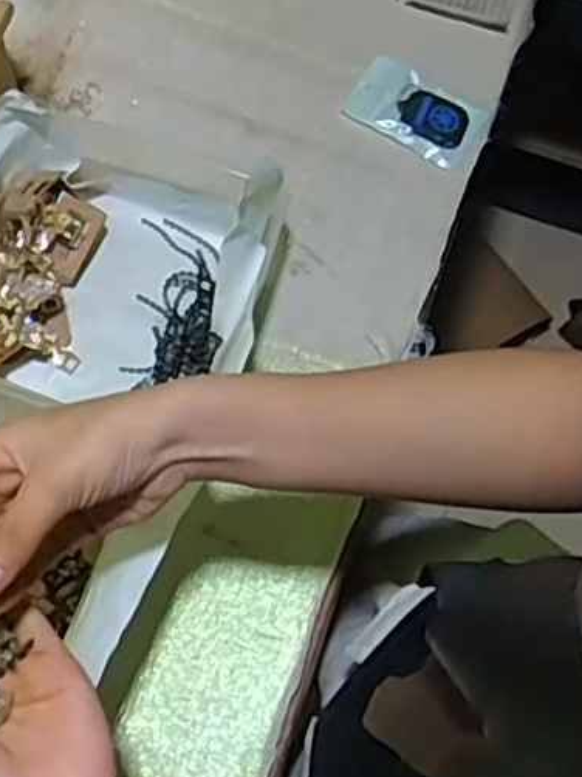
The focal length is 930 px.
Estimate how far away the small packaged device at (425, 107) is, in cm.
71.7
